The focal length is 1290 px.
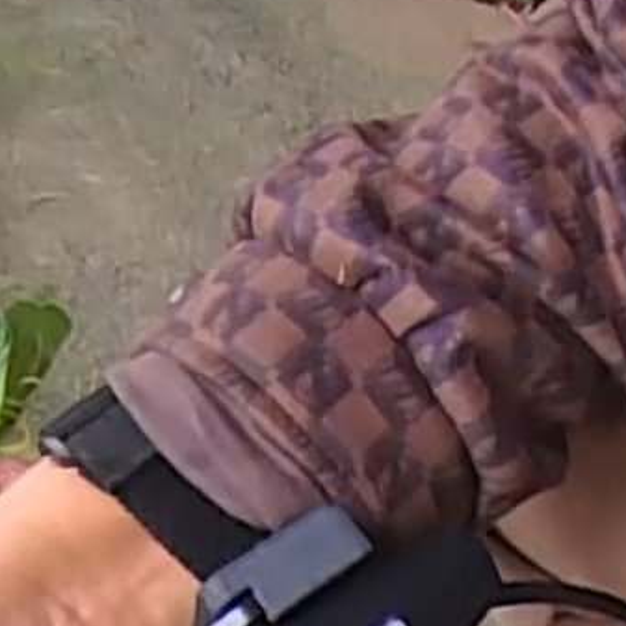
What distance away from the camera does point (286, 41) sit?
1301mm

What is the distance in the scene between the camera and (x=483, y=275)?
0.976 ft

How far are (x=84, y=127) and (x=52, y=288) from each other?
230mm

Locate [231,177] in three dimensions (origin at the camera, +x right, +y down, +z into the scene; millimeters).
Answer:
(-72, -120, 1133)

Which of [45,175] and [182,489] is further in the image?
[45,175]

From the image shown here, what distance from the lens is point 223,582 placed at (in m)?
0.252

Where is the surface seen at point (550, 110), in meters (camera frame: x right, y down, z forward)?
(0.058, -0.050, 0.312)

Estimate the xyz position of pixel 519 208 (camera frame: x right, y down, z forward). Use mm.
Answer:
(48, -24, 301)

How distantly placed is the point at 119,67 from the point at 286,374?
1.022 m

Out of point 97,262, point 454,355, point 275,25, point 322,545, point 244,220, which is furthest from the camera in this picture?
point 275,25

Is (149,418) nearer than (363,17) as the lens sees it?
Yes

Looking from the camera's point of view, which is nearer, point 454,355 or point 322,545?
point 322,545

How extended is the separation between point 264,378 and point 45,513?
5.3 cm

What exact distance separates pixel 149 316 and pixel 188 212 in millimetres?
140

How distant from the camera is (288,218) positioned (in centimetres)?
29.8

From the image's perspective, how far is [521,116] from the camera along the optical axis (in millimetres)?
312

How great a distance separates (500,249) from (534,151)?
3.2 centimetres

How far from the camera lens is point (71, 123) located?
1.166 metres

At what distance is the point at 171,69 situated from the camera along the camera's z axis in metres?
1.250

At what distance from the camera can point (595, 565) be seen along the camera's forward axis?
1.264 feet

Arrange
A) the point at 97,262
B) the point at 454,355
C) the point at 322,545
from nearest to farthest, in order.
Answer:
the point at 322,545 → the point at 454,355 → the point at 97,262

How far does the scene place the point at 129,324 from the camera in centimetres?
95.9

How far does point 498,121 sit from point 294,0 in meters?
1.113
